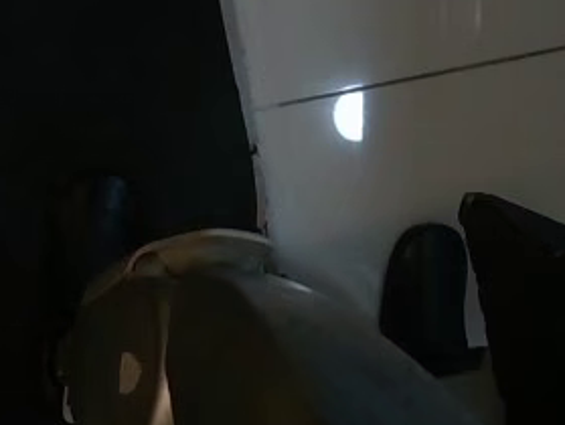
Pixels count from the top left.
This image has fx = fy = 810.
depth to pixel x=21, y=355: 0.585 m
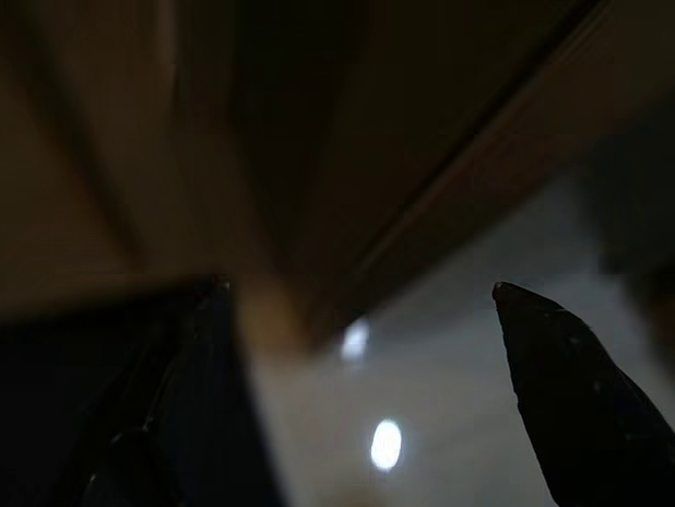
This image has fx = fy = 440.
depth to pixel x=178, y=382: 0.074 m
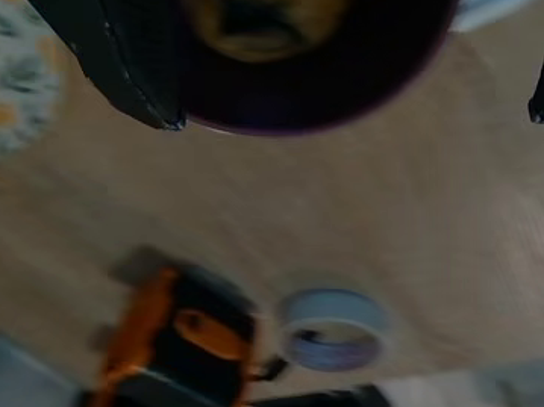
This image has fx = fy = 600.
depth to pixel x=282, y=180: 0.331 m
